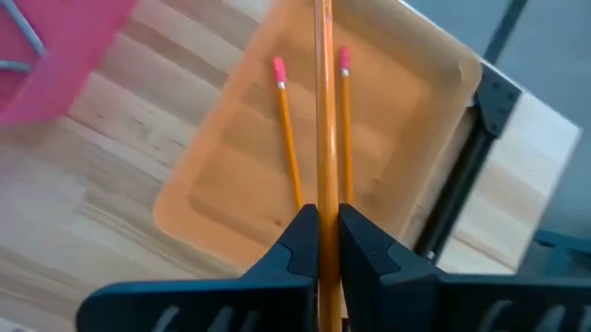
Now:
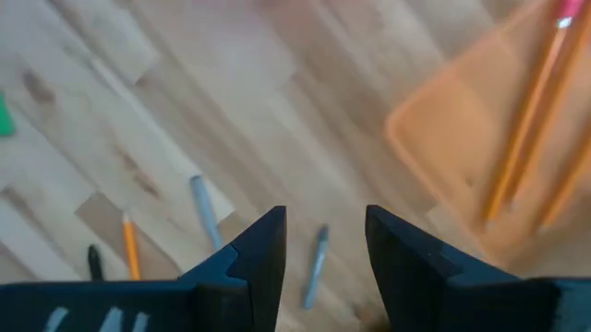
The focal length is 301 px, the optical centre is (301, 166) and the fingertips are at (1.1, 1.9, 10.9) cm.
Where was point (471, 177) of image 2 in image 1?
[277, 218]
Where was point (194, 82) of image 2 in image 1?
out of view
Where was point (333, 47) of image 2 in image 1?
[112, 160]
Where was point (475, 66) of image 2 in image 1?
[233, 134]
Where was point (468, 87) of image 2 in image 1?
[238, 150]
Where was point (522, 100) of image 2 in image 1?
[285, 146]
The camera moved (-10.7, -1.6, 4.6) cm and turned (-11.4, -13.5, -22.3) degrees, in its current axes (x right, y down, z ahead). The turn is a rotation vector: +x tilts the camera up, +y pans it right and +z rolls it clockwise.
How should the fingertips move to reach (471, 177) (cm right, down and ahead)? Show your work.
Same point in image 1: (277, 218)
Lens distortion: small
Corrected for the turn = (277, 218) rotated by (11.4, 13.5, 22.3) degrees = (340, 160)
Shift in x = 340 - 471 = -131 px
Pixels from centre = 340 - 301 = 39 px
Depth = (focal length · move right - pixels from centre · move ahead) / shift = (301 · (-10.7) - 39 · 4.6) / (-131) = (-3220.7 - 179.4) / (-131) = -3400.1 / (-131) = 26.0 cm
Right of the camera = (x - centre x) · depth / focal length = (471 - 301) · 26.0 / 301 = 14.7 cm
Down from the camera = (y - centre y) · depth / focal length = (177 - 166) · 26.0 / 301 = 1.0 cm
From the fingertips = (right, down, depth) - fingertips = (14.7, 1.0, 26.0) - (1.1, 1.9, 10.9) = (13.6, -0.9, 15.1) cm
If I closed now, would that point be between the fingertips? no
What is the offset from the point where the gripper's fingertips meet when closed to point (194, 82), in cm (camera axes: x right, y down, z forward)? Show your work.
Same point in image 1: out of view, so can't triangulate
Depth by eye ≈ 25.9 cm
Right of the camera = (x - centre x) · depth / focal length = (194 - 301) · 25.9 / 301 = -9.2 cm
Down from the camera = (y - centre y) · depth / focal length = (82 - 166) · 25.9 / 301 = -7.2 cm
From the fingertips = (right, down, depth) - fingertips = (-9.2, -7.2, 25.9) - (1.1, 1.9, 10.9) = (-10.3, -9.1, 15.0) cm
If I closed now, would that point be between the fingertips? no
